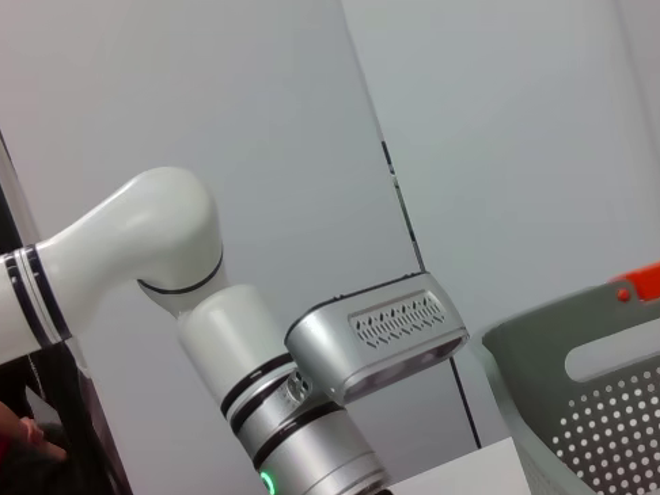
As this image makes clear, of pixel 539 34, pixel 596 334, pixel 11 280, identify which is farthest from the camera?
pixel 539 34

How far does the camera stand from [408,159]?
0.913 meters

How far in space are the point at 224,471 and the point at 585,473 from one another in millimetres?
462

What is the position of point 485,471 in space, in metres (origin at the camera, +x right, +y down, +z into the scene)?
(0.153, 0.220, 0.812)

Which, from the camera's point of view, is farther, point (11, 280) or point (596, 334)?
point (596, 334)

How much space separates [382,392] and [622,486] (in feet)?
1.265

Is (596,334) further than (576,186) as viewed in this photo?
No

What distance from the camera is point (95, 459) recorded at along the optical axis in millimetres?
1342

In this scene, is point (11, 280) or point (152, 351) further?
point (152, 351)

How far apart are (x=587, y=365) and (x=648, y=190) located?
203mm

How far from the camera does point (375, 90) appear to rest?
901 mm

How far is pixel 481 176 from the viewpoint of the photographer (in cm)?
91.0

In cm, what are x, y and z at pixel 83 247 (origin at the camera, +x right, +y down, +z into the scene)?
(-13.7, 0.0, 46.4)

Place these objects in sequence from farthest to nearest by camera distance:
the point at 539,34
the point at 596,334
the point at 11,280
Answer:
the point at 539,34 → the point at 596,334 → the point at 11,280

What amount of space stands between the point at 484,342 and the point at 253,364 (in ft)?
0.592

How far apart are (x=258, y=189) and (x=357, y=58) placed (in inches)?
7.13

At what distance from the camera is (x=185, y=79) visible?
35.54 inches

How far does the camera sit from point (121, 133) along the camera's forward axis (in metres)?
0.906

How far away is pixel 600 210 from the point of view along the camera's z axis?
0.906m

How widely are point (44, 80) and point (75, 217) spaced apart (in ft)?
0.495

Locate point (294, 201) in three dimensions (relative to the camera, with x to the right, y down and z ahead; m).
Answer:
(-0.040, -0.052, 0.920)

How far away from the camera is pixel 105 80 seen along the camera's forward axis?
0.900 meters

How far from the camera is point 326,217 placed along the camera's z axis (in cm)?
92.5
